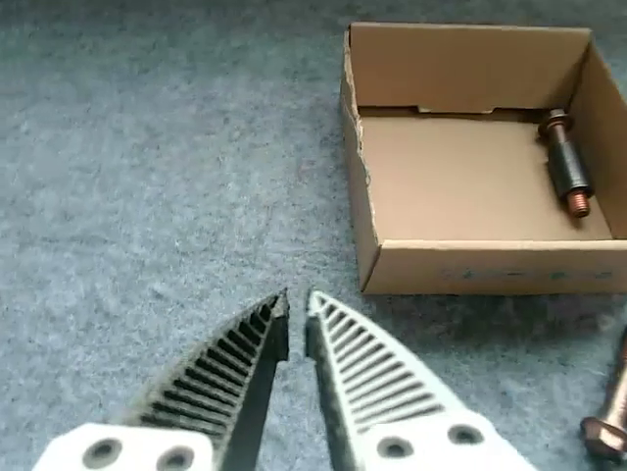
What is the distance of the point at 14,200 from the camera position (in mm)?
248

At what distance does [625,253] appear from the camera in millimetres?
192

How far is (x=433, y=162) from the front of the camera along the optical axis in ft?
0.894

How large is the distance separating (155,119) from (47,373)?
0.161m

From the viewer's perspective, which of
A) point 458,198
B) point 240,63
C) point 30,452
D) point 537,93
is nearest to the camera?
point 30,452

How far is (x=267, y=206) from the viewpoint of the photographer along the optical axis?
25.2cm

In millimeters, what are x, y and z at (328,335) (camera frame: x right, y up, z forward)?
(4, -25, 110)

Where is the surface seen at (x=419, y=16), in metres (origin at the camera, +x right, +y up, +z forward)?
(0.085, 0.173, 0.354)

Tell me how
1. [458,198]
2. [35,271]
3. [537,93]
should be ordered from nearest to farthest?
[35,271]
[458,198]
[537,93]

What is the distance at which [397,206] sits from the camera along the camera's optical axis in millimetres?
254

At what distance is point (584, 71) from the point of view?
27.4 centimetres

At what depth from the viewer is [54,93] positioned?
0.961 feet

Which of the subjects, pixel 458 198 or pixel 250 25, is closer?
pixel 458 198

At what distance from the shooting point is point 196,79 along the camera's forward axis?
30.5 centimetres

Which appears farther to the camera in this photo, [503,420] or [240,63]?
[240,63]

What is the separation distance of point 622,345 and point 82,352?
0.258 meters

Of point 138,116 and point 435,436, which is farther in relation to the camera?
point 138,116

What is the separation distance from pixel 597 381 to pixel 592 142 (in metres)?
0.142

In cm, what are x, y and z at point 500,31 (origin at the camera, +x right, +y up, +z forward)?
(11.0, 11.9, 26.1)

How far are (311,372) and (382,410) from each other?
0.405 feet

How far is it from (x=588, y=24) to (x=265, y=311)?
388mm

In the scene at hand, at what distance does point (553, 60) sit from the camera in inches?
10.72

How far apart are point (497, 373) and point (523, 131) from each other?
16.2cm
